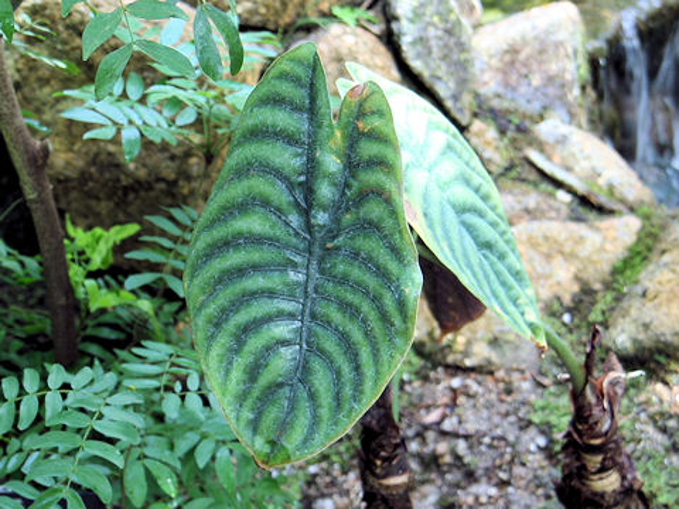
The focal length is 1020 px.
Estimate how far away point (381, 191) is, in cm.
70.9
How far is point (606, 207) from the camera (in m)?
1.289
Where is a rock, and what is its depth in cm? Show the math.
Pixel: (549, 277)
Opposite edges: (444, 362), (631, 215)
Size in the image = √((631 − 444)² + (362 − 215)²) = 238 px
Real size ≈ 28.0 cm
Depth = focal length × real size ÷ size in the image = 1020 × 28.0 ÷ 238 = 120.0 cm
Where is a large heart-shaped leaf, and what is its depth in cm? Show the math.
Pixel: (303, 265)
Opposite edges: (289, 460), (314, 47)
Size in the image = √((314 − 289)² + (460 − 47)²) = 414 px
Real size ≈ 29.0 cm
Depth = focal length × real size ÷ size in the image = 1020 × 29.0 ÷ 414 = 71.4 cm
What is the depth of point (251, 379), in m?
0.704
